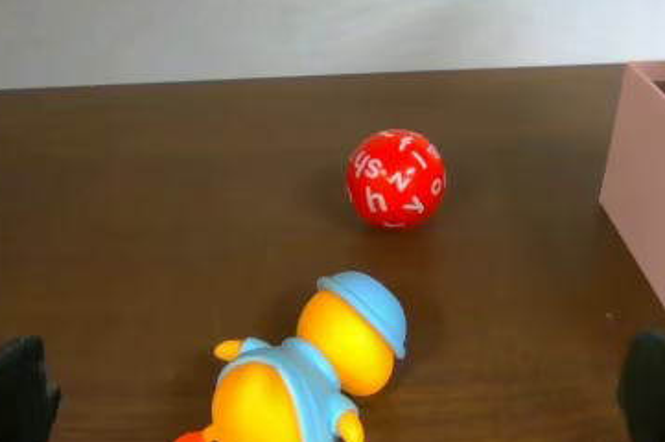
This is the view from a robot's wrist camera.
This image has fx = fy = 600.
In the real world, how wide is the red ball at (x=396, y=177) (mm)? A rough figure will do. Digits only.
62

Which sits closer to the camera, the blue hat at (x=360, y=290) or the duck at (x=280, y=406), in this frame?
duck

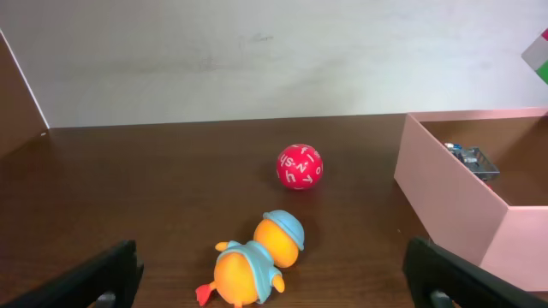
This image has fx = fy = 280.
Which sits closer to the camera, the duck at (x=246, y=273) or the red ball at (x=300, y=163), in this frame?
duck

